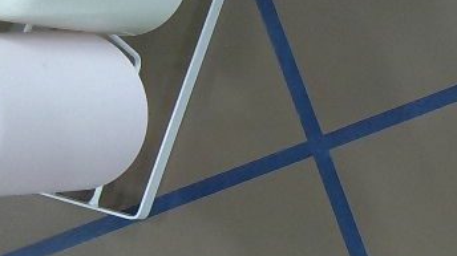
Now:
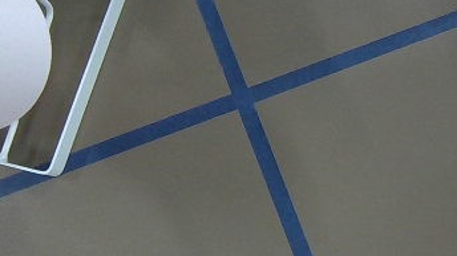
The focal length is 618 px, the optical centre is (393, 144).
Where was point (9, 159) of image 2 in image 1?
[100, 204]
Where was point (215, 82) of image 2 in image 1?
[292, 129]
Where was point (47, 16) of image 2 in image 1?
[136, 67]
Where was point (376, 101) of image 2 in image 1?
[448, 149]
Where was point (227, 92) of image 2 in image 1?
[303, 138]
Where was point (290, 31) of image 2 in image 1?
[364, 78]
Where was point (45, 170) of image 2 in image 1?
[134, 215]
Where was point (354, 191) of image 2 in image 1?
[425, 238]
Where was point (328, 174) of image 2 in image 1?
[400, 221]
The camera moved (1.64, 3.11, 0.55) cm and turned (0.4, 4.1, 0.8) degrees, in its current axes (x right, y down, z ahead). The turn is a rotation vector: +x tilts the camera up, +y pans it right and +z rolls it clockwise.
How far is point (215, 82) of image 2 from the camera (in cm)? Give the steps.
Same point in image 1: (292, 129)
Lens distortion: small
With the camera's turn undone = (292, 129) rotated by (-0.4, -4.1, -0.8) degrees = (246, 135)
Parallax in y = 135 − 82 = 53 px
Pixels from centre = 135 − 144 = -9 px
Depth = (focal length × move down − pixels from centre × move ahead) / parallax = (618 × 3.11 − (-9) × 0.55) / 53 = (1921.98 − (-4.95)) / 53 = 1926.93 / 53 = 36.4 cm
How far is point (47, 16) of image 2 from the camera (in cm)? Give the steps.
Same point in image 1: (136, 67)
Lens distortion: small
With the camera's turn undone = (136, 67) rotated by (-0.4, -4.1, -0.8) degrees = (82, 73)
Parallax in y = 73 − 16 = 57 px
Pixels from centre = 73 − 144 = -71 px
Depth = (focal length × move down − pixels from centre × move ahead) / parallax = (618 × 3.11 − (-71) × 0.55) / 57 = (1921.98 − (-39.05)) / 57 = 1961.03 / 57 = 34.4 cm
